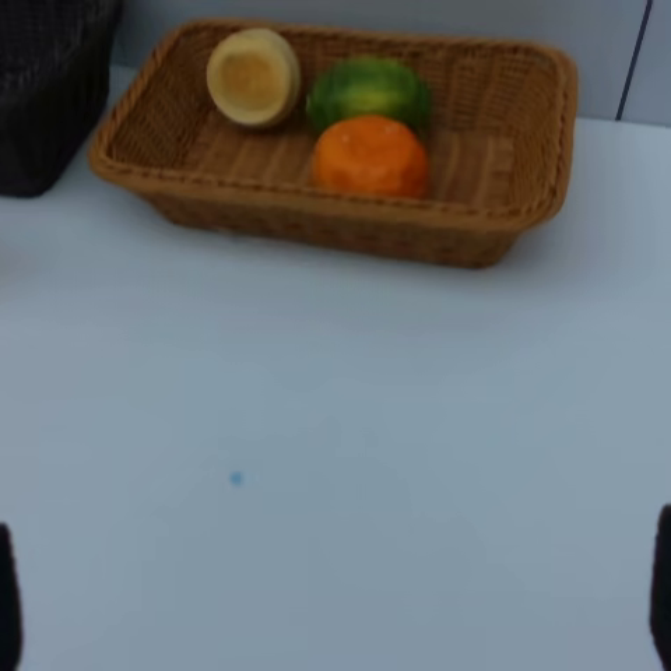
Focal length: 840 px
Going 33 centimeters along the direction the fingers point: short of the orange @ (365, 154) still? yep
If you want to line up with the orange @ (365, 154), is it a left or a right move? right
